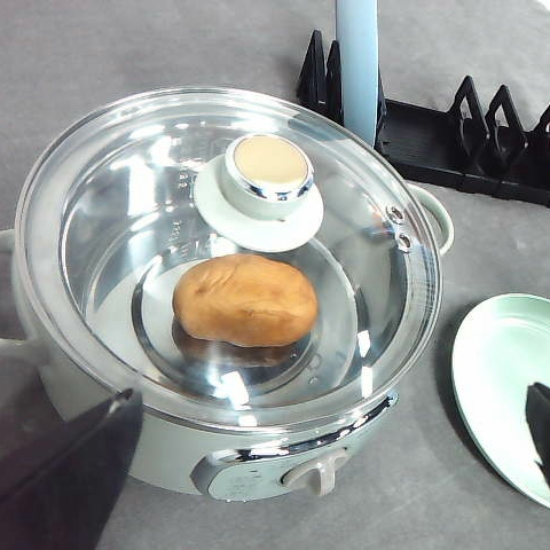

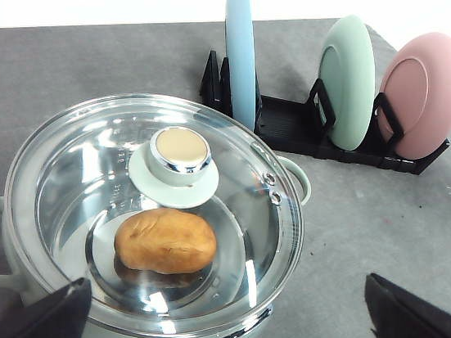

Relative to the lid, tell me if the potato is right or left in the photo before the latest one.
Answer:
Right
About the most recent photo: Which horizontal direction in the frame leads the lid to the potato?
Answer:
Right
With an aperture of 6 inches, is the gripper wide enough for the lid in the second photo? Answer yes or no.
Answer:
No
